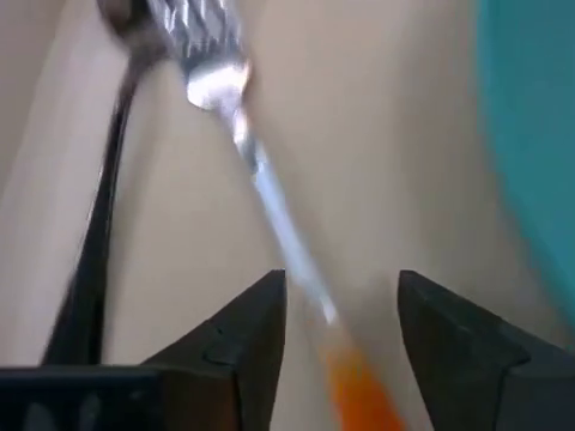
Q: Point to a red-handled fork.
A: (243, 132)
Q: Where in the image can you see the dark spoon?
A: (101, 216)
Q: Estimate how far from the lens point (468, 97) is.
A: 13.5 centimeters
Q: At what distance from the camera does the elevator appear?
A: Not found
